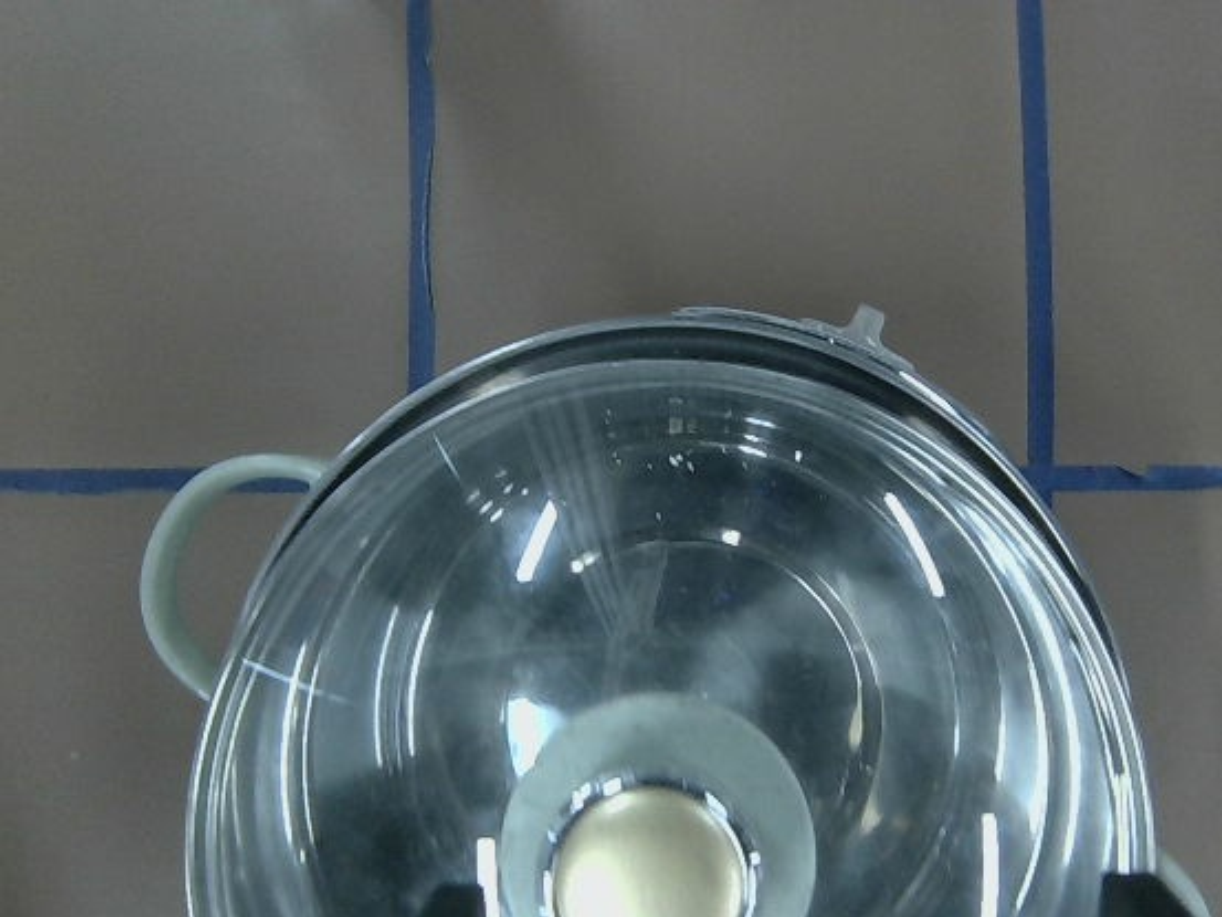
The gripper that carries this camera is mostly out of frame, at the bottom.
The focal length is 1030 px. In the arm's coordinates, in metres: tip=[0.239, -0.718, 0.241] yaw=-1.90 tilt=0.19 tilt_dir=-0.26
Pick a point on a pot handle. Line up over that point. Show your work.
Pot handle: at (188, 661)
Spot straight below the gripper: (773, 827)
Error right in the image ≈ -0.155 m
Error up in the image ≈ 0.034 m
Image right, in the arm's axes = (cos(yaw), sin(yaw)) = (cos(-1.90), sin(-1.90)) = (-0.323, -0.946)
Image up, in the arm's axes = (-sin(yaw), cos(yaw)) = (0.946, -0.323)
Move = error right × image right + error up × image up = -0.155 × (-0.323, -0.946) + 0.034 × (0.946, -0.323) = (0.082, 0.136) m
Goal = tip + move = (0.239, -0.718) + (0.082, 0.136) = (0.321, -0.582) m
Distance to move = √(0.082² + 0.136²) = 0.159 m
Lined up before moving (within 0.02 m)? 0.159 ≥ 0.02, so no
